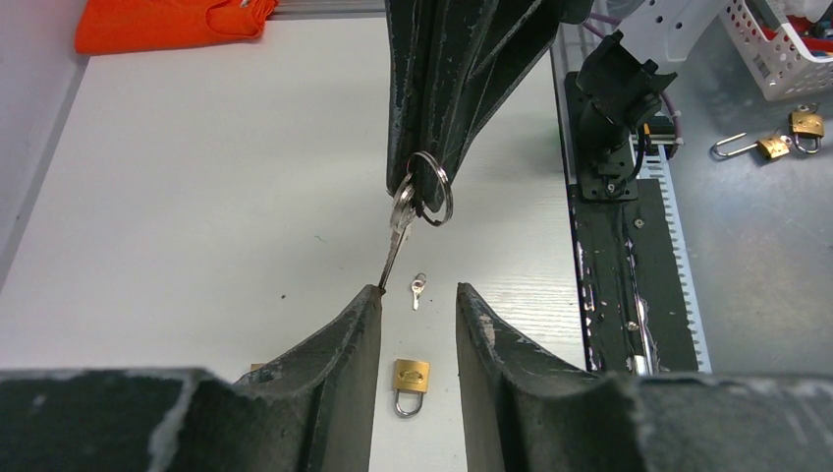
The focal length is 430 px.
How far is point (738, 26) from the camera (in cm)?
59.1
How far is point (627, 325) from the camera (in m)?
0.472
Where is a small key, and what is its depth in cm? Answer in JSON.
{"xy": [417, 284], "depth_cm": 50.1}
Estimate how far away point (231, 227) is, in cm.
53.9
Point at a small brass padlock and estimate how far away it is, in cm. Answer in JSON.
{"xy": [412, 371], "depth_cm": 45.8}
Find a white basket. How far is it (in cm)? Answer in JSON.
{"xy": [794, 74], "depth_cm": 51.9}
